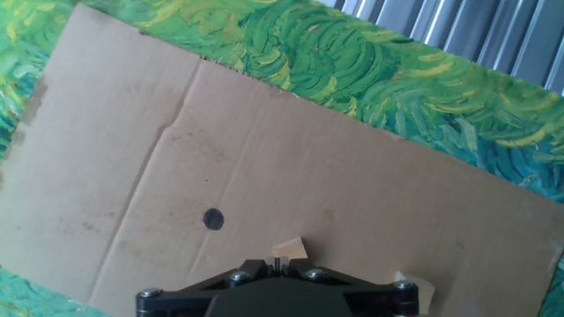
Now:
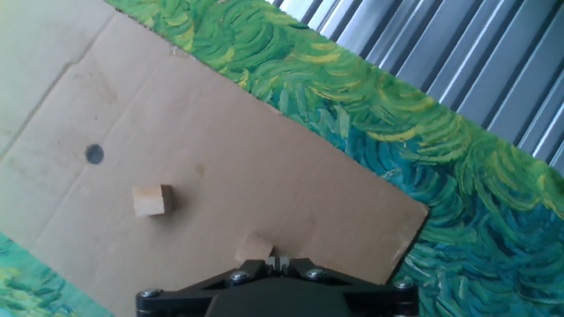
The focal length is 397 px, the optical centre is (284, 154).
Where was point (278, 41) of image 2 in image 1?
[381, 61]
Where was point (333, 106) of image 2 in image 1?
[455, 120]
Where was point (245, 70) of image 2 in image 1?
[352, 97]
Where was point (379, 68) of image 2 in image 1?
[494, 70]
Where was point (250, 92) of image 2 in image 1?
[362, 120]
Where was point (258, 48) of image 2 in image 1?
[362, 72]
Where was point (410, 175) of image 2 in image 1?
[548, 178]
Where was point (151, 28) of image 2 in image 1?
[243, 72]
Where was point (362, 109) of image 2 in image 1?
[486, 117]
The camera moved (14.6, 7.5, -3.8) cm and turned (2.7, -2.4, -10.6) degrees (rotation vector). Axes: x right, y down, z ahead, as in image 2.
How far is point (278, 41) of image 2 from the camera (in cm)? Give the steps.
In image 1: (381, 61)
Lens distortion: small
Without the rotation = (381, 61) rotated by (-2.7, 2.4, 10.6) degrees = (412, 100)
Disparity in x = 412 - 278 = 134 px
Pixels from centre = 412 - 284 = 128 px
Depth = (focal length × move right - pixels from centre × move ahead) / disparity = (397 × 14.6 - 128 × (-3.8)) / 134 = (5796.2 - (-486.4)) / 134 = 6282.6 / 134 = 46.9 cm
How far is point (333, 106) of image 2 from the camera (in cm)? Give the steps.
In image 1: (455, 120)
Lens distortion: small
Without the rotation = (455, 120) rotated by (-2.7, 2.4, 10.6) degrees = (477, 172)
Disparity in x = 477 - 333 = 144 px
Pixels from centre = 477 - 284 = 193 px
Depth = (focal length × move right - pixels from centre × move ahead) / disparity = (397 × 14.6 - 193 × (-3.8)) / 144 = (5796.2 - (-733.4)) / 144 = 6529.6 / 144 = 45.3 cm
